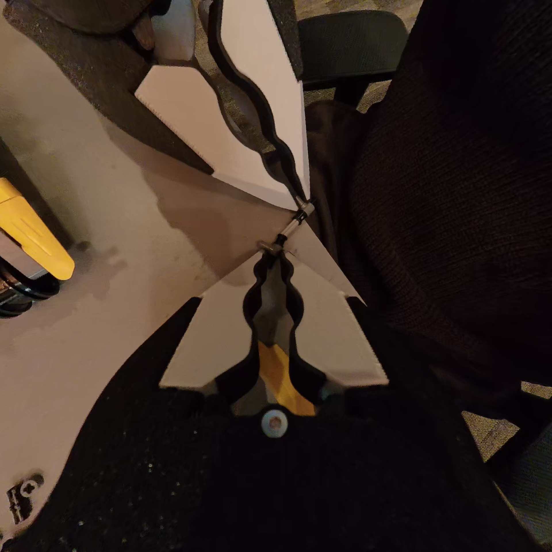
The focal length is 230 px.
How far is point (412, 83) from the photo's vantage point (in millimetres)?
187

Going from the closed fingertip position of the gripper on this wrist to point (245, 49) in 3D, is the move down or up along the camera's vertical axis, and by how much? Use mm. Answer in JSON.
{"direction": "up", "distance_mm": 79}

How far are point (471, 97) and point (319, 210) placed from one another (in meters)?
0.143

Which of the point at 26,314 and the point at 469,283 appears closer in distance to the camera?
the point at 26,314

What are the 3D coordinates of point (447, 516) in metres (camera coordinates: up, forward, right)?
(-0.041, 0.040, 0.030)

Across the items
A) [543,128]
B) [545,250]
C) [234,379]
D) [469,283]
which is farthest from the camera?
[469,283]

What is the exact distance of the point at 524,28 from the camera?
0.127 meters

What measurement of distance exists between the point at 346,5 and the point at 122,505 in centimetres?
190.7

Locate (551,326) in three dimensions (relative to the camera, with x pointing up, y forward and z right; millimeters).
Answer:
(-38, 177, 211)

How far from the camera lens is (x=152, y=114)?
9.4 centimetres

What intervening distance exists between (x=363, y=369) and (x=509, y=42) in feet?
0.678

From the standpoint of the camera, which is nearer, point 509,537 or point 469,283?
point 509,537

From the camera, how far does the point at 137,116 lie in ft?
0.301

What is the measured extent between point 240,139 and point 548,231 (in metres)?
0.206

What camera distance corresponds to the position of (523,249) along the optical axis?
0.165 m

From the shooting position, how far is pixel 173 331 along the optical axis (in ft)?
0.262

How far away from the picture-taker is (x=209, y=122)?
0.103 m

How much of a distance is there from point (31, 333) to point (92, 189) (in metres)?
0.089

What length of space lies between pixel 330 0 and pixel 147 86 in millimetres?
1763

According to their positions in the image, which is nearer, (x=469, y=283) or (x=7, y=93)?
(x=7, y=93)

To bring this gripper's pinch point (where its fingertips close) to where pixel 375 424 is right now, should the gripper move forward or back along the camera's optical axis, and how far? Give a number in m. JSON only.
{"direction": "back", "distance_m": 0.101}

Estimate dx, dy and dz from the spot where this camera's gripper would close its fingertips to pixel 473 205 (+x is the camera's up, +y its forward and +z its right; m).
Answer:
(0.039, 0.023, 0.150)

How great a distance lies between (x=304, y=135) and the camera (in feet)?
0.423

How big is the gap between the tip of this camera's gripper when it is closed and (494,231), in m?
0.165

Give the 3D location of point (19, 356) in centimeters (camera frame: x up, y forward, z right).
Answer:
(-4.3, 12.4, -13.8)

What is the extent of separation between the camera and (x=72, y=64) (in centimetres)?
7.8

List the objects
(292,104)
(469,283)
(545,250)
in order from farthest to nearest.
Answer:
(469,283), (545,250), (292,104)
